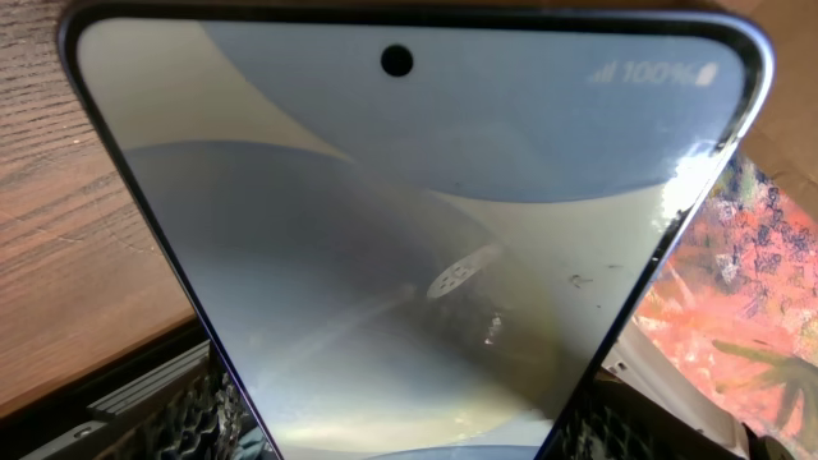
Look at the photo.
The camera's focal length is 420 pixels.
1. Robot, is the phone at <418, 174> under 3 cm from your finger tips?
No.
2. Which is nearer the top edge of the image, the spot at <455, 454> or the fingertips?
The fingertips.
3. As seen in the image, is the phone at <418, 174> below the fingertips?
No.
